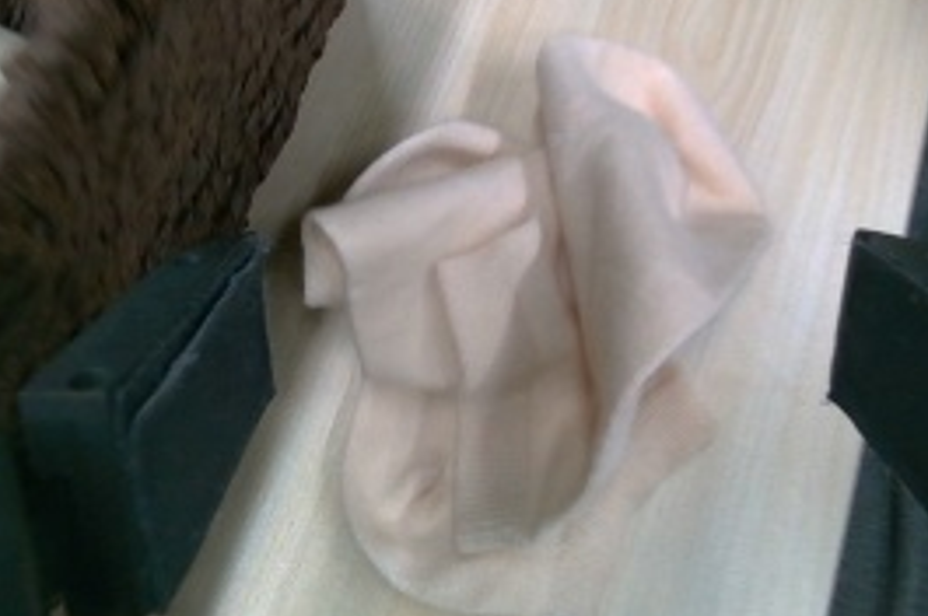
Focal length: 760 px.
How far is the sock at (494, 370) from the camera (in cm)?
19.5
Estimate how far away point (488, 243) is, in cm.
20.0
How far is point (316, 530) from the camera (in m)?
0.179
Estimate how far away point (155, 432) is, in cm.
6.6
